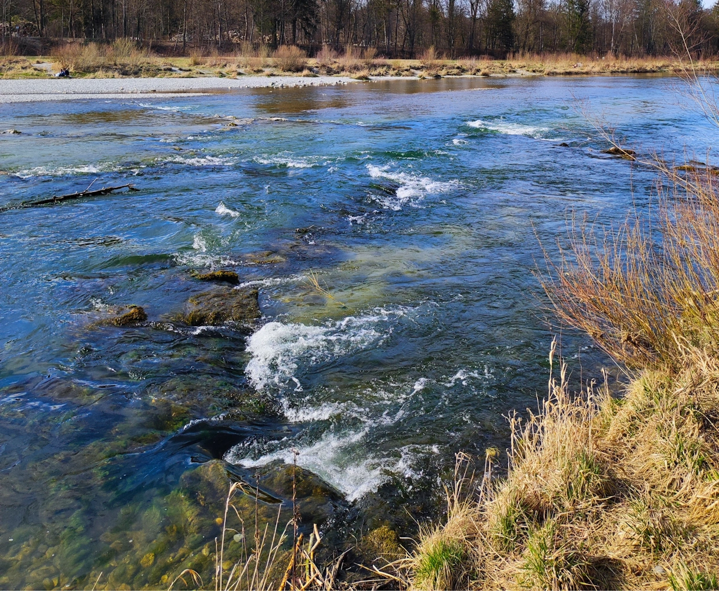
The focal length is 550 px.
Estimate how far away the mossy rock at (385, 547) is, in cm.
328.1
